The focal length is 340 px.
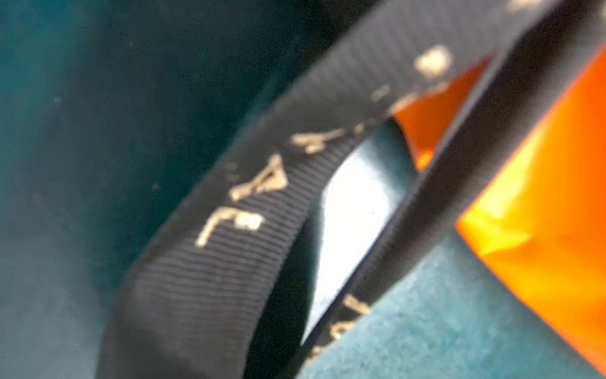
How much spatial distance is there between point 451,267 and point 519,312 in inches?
1.20

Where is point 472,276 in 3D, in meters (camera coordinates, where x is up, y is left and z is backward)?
(-0.024, -0.048, -0.106)

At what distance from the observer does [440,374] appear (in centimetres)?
11.1

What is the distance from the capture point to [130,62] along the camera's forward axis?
67mm

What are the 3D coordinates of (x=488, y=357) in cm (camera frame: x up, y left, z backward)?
(-5.1, -5.8, -11.5)

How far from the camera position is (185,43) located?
7.0cm

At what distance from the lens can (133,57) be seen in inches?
2.66

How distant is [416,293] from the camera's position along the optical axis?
10.2cm

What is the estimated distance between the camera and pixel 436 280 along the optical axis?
0.10 metres

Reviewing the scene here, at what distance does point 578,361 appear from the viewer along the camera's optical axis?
0.13 m

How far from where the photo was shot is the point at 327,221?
9.7 centimetres

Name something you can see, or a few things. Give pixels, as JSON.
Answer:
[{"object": "black lettered ribbon", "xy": [248, 202]}]
